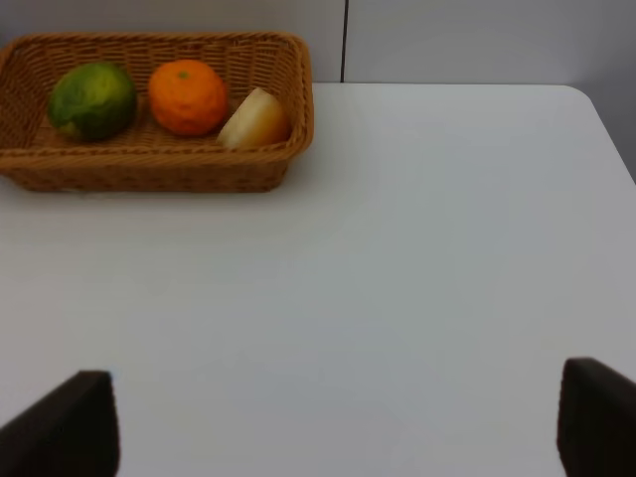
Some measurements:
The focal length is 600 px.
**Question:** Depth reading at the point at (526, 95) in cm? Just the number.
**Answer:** 66.8

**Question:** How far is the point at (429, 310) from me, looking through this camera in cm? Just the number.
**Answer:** 46.1

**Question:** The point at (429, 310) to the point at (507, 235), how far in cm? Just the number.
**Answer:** 11.3

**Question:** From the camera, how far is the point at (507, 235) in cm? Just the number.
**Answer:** 51.9

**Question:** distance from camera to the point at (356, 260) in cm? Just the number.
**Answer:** 49.6

